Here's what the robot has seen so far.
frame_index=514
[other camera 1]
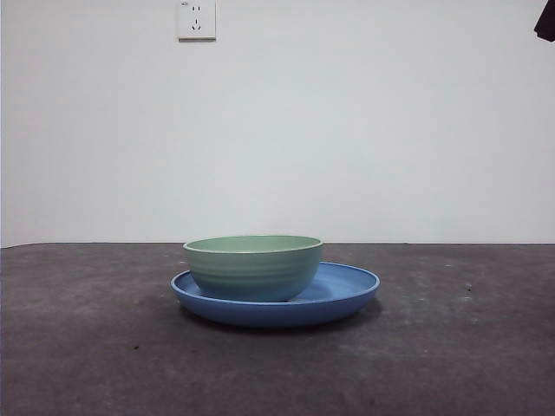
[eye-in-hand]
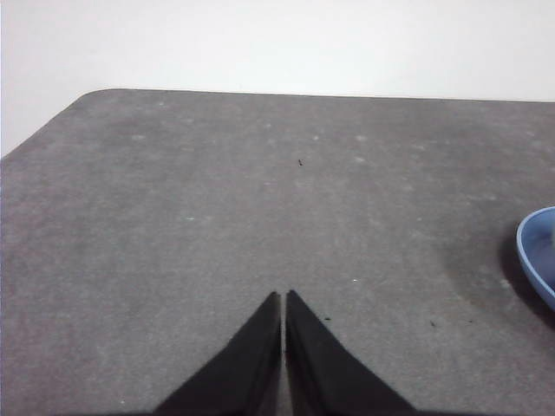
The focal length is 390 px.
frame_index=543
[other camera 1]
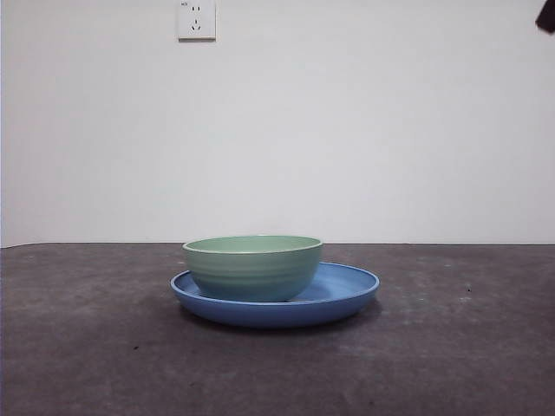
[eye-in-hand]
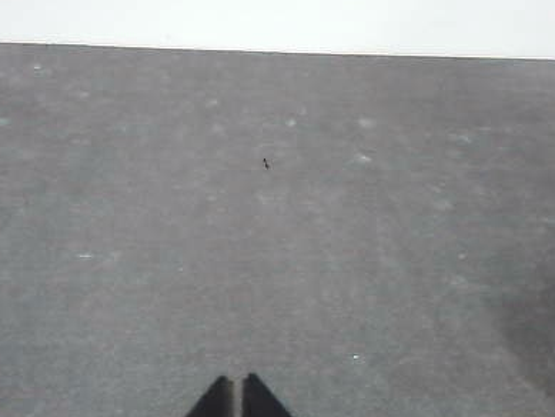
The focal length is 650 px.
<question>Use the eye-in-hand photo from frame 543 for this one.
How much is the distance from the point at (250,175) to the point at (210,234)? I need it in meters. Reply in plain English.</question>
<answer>Going straight from the point at (250,175) to the point at (210,234) covers 0.08 meters.</answer>
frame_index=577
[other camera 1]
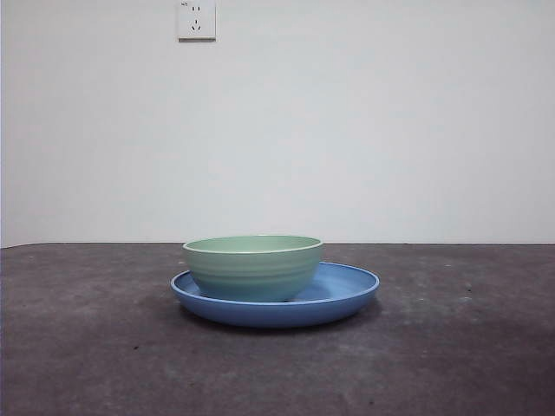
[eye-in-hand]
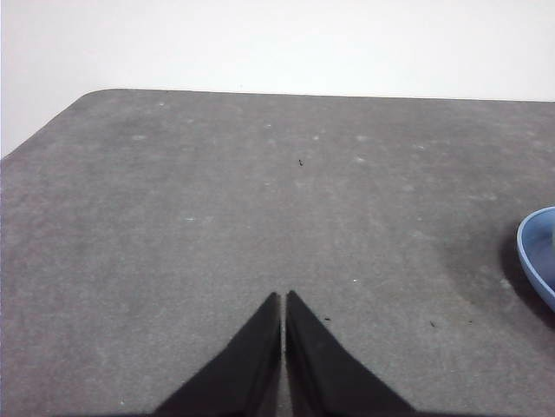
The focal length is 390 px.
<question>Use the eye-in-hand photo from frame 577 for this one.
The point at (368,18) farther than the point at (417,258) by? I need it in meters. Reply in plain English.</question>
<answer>Depth-wise, the point at (368,18) exceeds the point at (417,258) by 0.31 meters.</answer>
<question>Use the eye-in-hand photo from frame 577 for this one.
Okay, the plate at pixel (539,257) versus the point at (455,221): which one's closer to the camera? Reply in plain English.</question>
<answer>Between the plate at pixel (539,257) and the point at (455,221), the one that comes first in depth is the plate at pixel (539,257).</answer>
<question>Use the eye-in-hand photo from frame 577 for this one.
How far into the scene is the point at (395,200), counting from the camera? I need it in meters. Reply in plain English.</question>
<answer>Seen from the camera, the point at (395,200) lies at a depth of 0.41 meters.</answer>
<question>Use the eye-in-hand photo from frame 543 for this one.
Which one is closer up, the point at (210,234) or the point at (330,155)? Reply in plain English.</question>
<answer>Between the point at (210,234) and the point at (330,155), the one closer to the camera is the point at (210,234).</answer>
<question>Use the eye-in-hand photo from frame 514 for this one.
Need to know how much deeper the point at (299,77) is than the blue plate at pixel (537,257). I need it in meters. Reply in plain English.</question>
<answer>The distance from the camera to the point at (299,77) exceeds that to the blue plate at pixel (537,257) by 0.36 meters.</answer>
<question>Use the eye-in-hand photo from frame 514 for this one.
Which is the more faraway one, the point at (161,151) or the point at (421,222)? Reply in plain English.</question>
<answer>Measured from the camera, the farther of the point at (161,151) and the point at (421,222) is the point at (161,151).</answer>
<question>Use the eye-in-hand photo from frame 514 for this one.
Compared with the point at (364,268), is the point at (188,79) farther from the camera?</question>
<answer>Yep.</answer>
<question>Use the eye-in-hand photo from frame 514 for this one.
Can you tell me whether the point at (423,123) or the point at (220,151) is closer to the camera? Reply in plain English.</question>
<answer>Between the point at (220,151) and the point at (423,123), the nearer to the camera turns out to be the point at (220,151).</answer>
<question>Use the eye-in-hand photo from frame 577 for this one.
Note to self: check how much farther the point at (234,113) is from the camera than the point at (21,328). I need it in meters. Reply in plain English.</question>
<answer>From the viewpoint, the point at (234,113) is farther than the point at (21,328) by approximately 0.35 meters.</answer>
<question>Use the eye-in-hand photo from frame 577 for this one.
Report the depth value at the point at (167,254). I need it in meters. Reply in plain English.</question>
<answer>The point at (167,254) has a depth from the camera of 0.32 meters.</answer>
